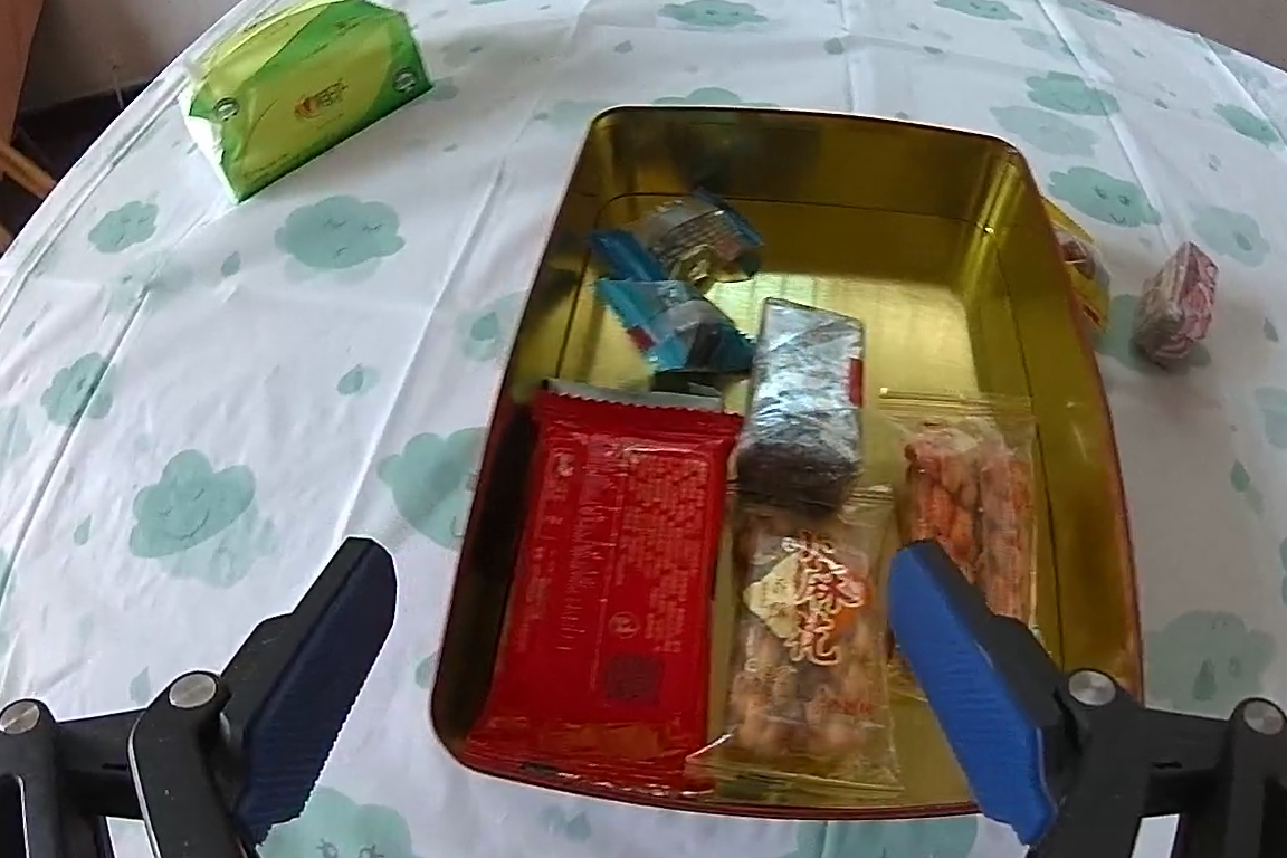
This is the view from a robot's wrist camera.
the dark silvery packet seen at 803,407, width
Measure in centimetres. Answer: 3.4 cm
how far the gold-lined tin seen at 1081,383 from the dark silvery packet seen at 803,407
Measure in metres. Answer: 0.091 m
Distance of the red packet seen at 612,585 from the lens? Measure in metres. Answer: 0.172 m
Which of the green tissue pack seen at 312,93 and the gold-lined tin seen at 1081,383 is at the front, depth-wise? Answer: the gold-lined tin
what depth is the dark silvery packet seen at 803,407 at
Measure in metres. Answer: 0.199 m
